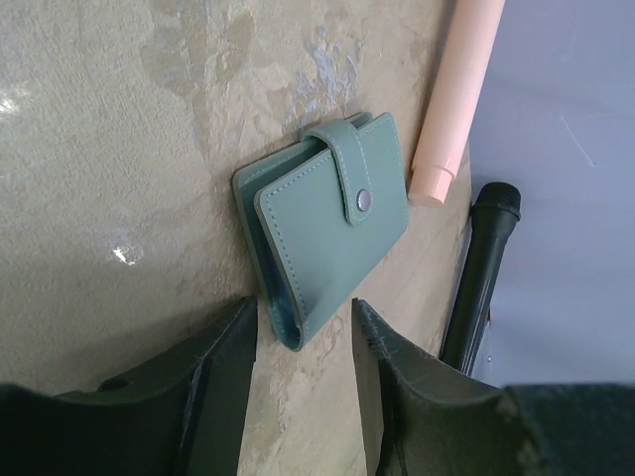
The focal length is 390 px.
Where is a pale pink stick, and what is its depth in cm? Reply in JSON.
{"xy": [474, 17], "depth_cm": 27.0}
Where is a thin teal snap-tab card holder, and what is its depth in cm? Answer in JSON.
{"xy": [322, 203], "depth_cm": 15.2}
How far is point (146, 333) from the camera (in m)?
0.116
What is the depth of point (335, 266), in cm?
16.6
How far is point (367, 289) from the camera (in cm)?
23.7
